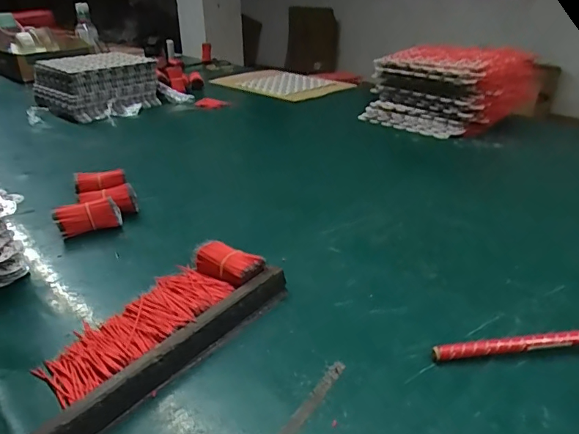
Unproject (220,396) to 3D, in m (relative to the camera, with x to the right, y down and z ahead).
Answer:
(-0.051, 0.133, 0.329)

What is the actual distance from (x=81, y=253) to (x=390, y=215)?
15.03 inches

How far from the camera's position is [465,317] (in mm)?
403

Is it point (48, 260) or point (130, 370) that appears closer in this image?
point (130, 370)

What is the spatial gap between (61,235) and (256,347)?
0.312m

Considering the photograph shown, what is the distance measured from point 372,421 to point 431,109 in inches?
28.17

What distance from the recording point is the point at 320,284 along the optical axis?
17.78 inches

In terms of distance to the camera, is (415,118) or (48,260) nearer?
(48,260)

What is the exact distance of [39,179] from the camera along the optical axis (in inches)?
29.45

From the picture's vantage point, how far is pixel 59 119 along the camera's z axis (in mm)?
1057

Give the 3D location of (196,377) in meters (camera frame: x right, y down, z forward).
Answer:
(-0.074, 0.127, 0.350)

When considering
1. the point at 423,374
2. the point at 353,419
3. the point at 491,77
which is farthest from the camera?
the point at 491,77

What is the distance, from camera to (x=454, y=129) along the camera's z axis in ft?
2.855

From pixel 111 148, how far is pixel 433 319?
714 millimetres

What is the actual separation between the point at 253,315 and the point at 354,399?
12.3cm

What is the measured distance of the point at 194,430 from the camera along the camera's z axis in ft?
0.993

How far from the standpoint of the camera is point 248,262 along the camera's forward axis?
0.427 meters

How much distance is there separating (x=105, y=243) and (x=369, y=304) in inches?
12.74

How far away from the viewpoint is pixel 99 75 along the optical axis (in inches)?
41.66

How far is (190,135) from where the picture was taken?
966mm

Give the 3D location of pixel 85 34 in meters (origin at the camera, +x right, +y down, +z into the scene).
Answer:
(-0.789, -0.706, 1.714)

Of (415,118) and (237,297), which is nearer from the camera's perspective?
(237,297)

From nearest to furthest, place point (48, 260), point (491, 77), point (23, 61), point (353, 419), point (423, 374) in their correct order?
point (353, 419) < point (423, 374) < point (48, 260) < point (491, 77) < point (23, 61)
